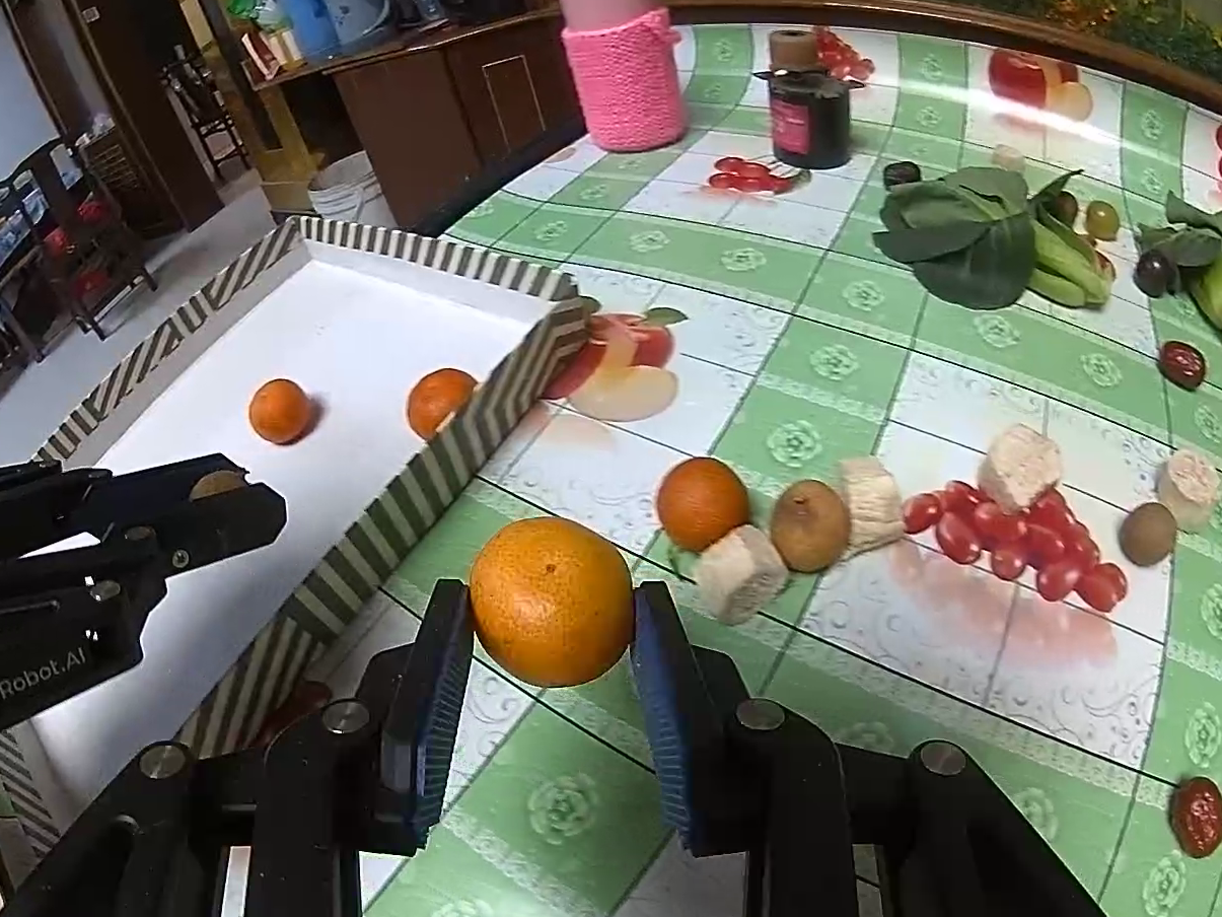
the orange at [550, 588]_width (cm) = 2.8
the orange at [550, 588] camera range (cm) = 10.4
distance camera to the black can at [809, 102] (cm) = 32.9
